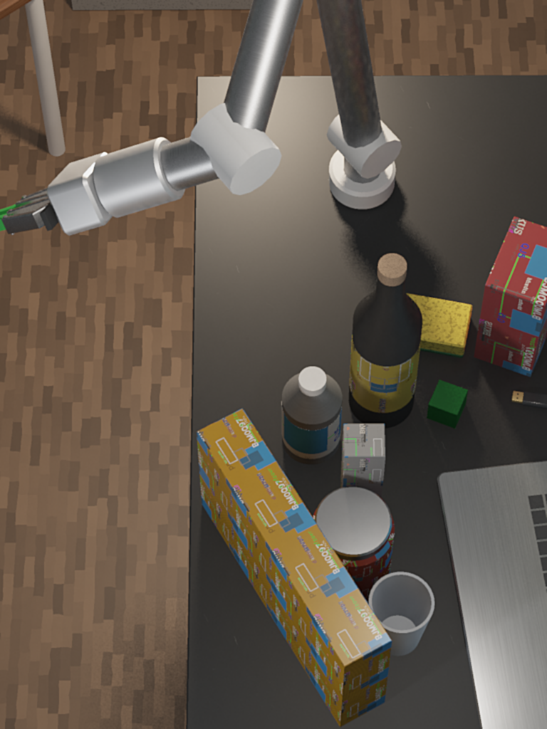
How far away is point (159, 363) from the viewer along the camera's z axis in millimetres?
3568

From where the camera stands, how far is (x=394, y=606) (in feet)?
8.006

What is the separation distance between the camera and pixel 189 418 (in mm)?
3520

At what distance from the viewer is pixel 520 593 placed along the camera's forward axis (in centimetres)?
246.1

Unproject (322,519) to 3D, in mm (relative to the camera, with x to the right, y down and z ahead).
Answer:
(52, 165, 2373)

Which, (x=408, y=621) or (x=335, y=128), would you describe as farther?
(x=335, y=128)

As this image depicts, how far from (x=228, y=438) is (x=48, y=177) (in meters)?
1.467

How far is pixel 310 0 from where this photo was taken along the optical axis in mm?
3913

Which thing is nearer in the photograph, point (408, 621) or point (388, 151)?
point (408, 621)

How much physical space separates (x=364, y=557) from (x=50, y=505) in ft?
3.850

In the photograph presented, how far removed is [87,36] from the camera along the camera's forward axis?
3.876 meters

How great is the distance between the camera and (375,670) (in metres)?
2.305

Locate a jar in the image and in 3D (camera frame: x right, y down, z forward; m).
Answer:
(358,533), at (0.090, 0.179, 2.365)

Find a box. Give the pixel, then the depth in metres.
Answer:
(293, 568), 2.290 metres

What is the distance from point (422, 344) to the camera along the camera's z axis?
2.604 meters

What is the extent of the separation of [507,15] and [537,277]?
151.6 centimetres

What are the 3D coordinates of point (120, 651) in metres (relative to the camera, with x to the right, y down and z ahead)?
(-0.228, 0.429, 3.334)

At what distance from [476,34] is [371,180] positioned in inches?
49.63

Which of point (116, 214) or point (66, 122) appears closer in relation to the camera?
point (116, 214)
